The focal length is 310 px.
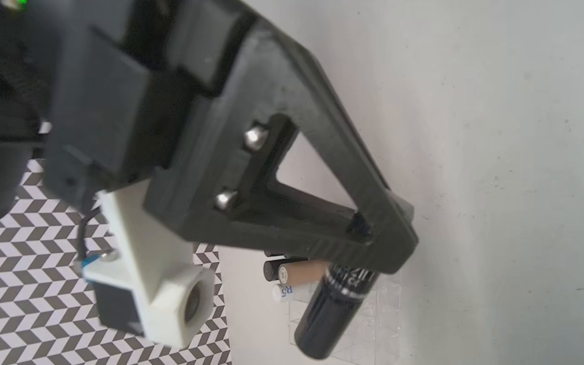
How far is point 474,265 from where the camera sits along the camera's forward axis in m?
0.239

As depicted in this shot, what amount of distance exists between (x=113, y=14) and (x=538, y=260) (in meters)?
0.261

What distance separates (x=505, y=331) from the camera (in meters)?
0.217

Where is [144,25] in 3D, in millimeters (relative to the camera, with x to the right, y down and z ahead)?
(-35, -35, 81)

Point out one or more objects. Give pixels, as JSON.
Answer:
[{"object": "tan lipstick", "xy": [301, 271]}, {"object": "organizer", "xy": [378, 325]}]

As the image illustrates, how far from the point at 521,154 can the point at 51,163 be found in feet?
0.866

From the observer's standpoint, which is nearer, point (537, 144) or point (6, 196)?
point (6, 196)

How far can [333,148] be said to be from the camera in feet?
0.313

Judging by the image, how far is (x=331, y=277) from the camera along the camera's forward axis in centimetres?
11.7

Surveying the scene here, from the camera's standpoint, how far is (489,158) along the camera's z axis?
0.236m

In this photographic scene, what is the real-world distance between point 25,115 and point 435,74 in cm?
28.2

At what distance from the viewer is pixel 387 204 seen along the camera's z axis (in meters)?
0.101

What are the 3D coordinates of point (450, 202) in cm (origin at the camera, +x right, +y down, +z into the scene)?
(13.5, 1.8, 25.8)

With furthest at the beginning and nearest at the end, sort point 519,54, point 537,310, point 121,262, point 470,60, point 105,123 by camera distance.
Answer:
point 470,60 → point 519,54 → point 537,310 → point 121,262 → point 105,123

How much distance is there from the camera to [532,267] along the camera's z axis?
0.207m

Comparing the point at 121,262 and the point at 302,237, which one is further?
the point at 121,262

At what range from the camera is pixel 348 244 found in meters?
0.106

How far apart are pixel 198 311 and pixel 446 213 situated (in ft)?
0.709
